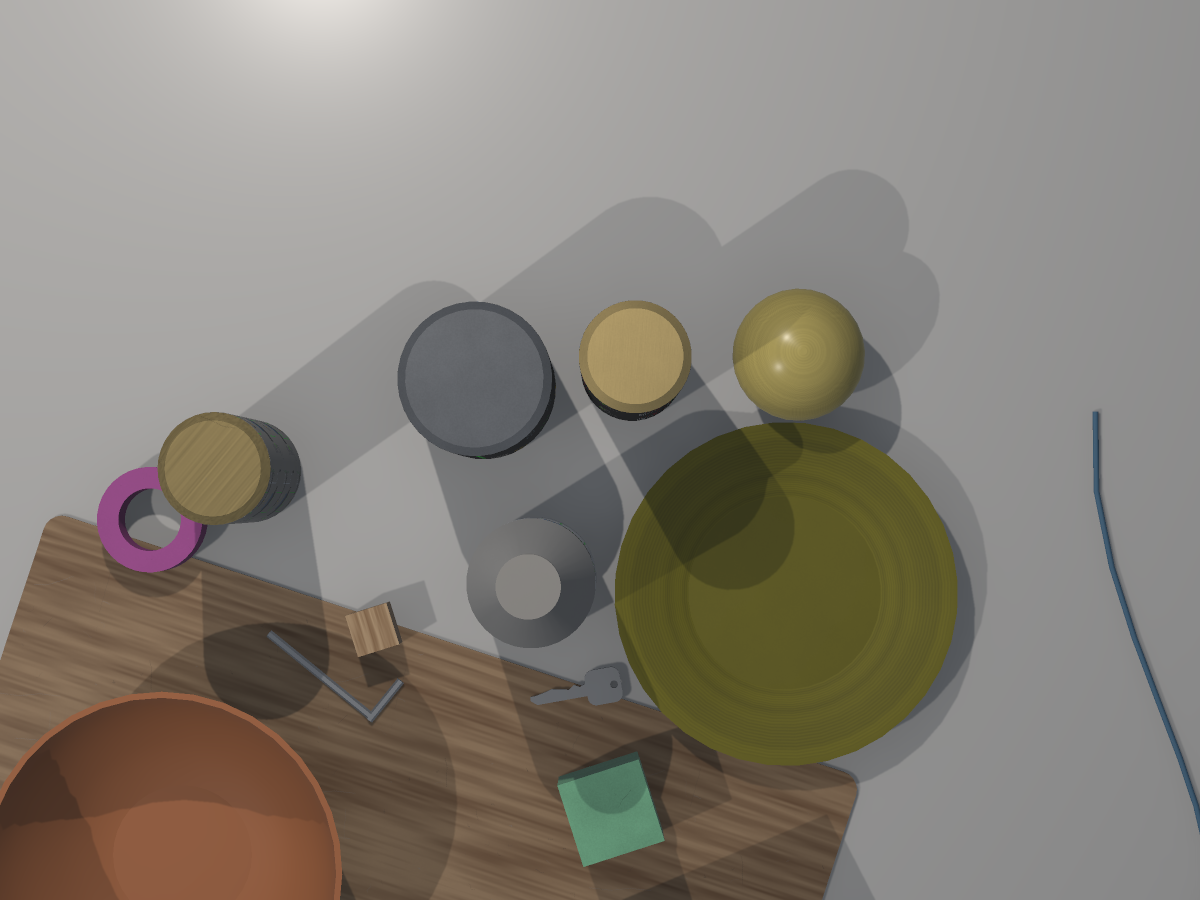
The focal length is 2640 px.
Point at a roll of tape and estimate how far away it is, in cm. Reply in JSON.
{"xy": [123, 541], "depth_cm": 134.6}
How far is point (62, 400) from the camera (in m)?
1.368
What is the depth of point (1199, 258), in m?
1.369
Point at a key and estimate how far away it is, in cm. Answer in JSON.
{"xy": [591, 689], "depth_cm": 136.0}
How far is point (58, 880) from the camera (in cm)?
134.3
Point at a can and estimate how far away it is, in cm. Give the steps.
Pixel: (228, 469)
Opposite edges: (229, 414), (229, 523)
Apparent size = 523 - 414 = 109 px
True size ≈ 5.1 cm
Depth = focal length · true size / apparent size = 2640 · 5.1 / 109 = 123.5 cm
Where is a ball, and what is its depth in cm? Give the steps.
Pixel: (798, 354)
Opposite edges: (752, 401), (844, 308)
Apparent size = √((844 - 752)² + (401 - 308)²) = 131 px
True size ≈ 6.5 cm
Depth = focal length · true size / apparent size = 2640 · 6.5 / 131 = 131.0 cm
